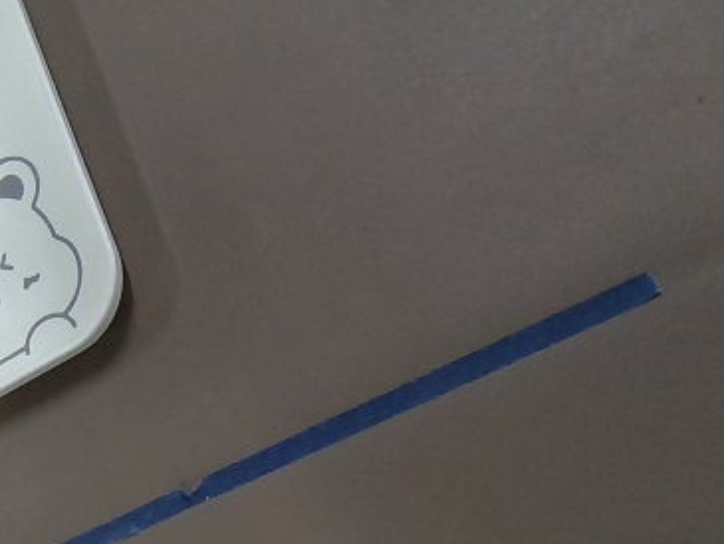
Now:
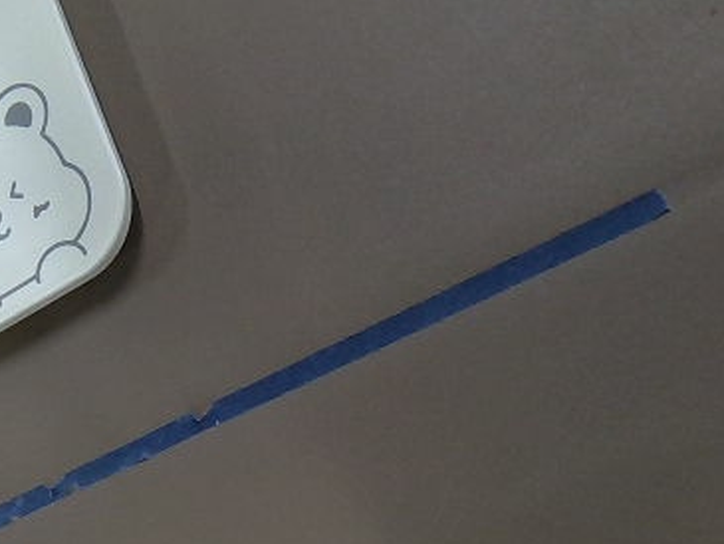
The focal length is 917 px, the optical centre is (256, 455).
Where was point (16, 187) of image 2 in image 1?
[6, 259]
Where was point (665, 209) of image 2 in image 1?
[656, 292]
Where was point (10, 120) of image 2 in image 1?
[2, 192]
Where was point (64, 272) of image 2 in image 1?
[53, 345]
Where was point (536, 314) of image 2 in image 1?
[528, 395]
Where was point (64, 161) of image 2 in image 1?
[55, 234]
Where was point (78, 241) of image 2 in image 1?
[68, 313]
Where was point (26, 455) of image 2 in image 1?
[13, 528]
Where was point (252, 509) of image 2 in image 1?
out of view
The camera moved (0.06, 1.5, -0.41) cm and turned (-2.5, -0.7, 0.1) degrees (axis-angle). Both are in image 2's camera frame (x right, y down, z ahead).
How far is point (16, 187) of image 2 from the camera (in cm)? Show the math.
In image 1: (6, 259)
Lens distortion: small
Without the rotation = (6, 259) rotated by (2.5, 0.7, -0.1) degrees = (15, 218)
Disparity in y = 218 - 187 = 31 px
Pixels from centre = 218 - 455 = -237 px
Depth = (focal length × move down - pixels from centre × move ahead) / disparity = (917 × 1.5 - (-237) × (-0.41)) / 31 = (1375.5 - 97.17) / 31 = 1278.33 / 31 = 41.2 cm
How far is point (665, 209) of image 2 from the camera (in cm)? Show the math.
In image 1: (656, 292)
Lens distortion: small
Without the rotation = (656, 292) rotated by (2.5, 0.7, -0.1) degrees = (673, 249)
Disparity in y = 249 - 209 = 40 px
Pixels from centre = 249 - 455 = -206 px
Depth = (focal length × move down - pixels from centre × move ahead) / disparity = (917 × 1.5 - (-206) × (-0.41)) / 40 = (1375.5 - 84.46) / 40 = 1291.04 / 40 = 32.3 cm
